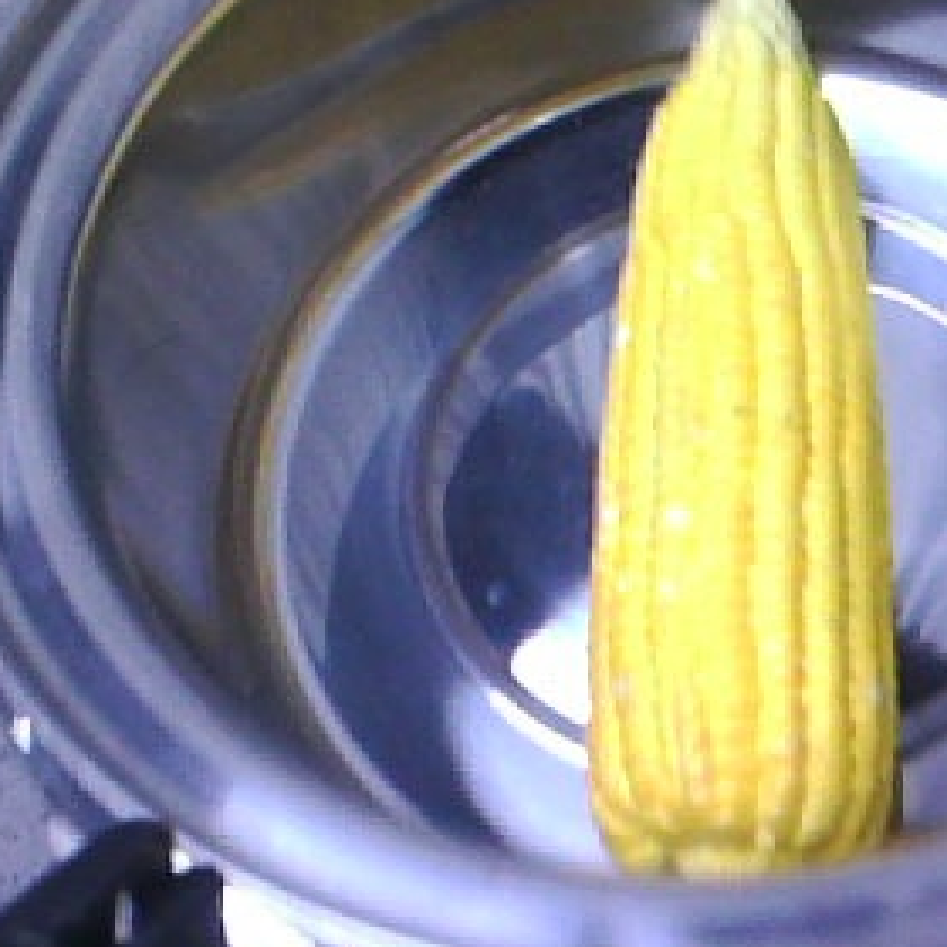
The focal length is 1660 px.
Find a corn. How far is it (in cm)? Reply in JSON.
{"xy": [745, 715], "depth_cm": 24.9}
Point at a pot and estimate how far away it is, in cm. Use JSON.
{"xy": [272, 238], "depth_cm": 30.6}
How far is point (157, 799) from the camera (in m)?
0.209
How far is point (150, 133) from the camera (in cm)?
27.4
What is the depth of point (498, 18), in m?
0.320
